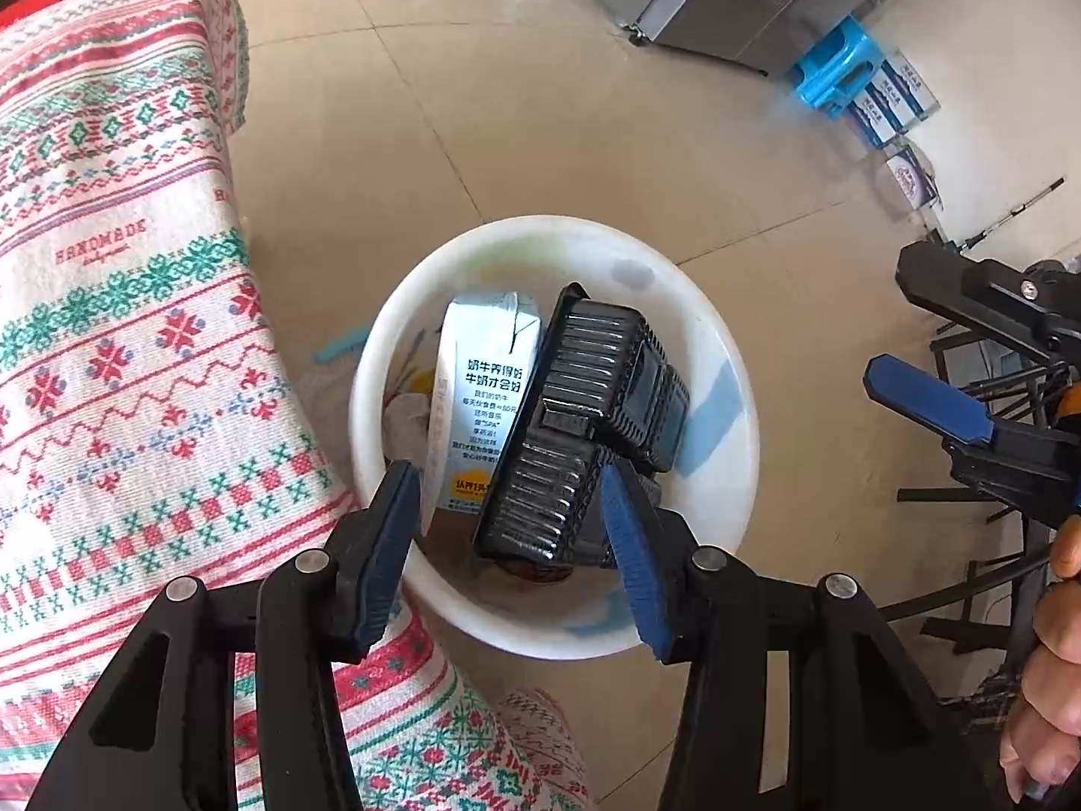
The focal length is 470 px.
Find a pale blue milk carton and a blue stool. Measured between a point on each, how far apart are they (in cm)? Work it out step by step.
Pale blue milk carton: pixel (485, 403), depth ≈ 16.1 cm
Blue stool: pixel (831, 69), depth ≈ 125.3 cm
Gap across the image ≈ 171.3 cm
Depth gap = 125.3 - 16.1 = 109.2 cm
Distance = sqrt(gap across the image^2 + depth gap^2) = sqrt(171.3^2 + 109.2^2) = 203.1 cm
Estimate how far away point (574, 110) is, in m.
0.747
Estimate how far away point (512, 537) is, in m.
0.148
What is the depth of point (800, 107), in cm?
138.1
